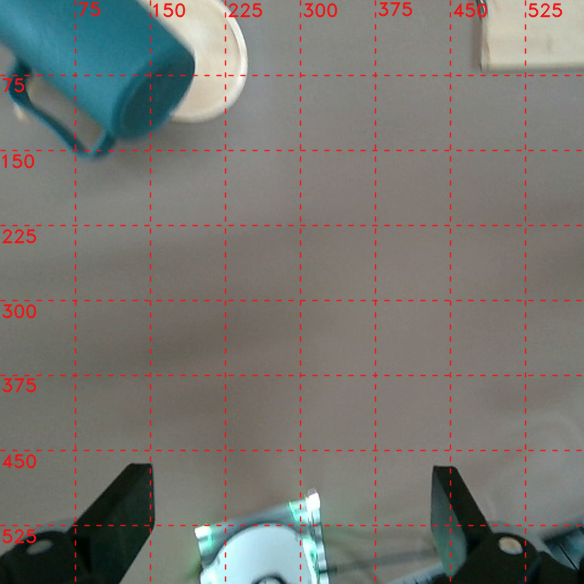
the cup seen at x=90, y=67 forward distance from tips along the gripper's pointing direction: 13.5 centimetres
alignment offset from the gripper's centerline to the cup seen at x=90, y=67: 13.1 centimetres to the left, 19.0 centimetres up
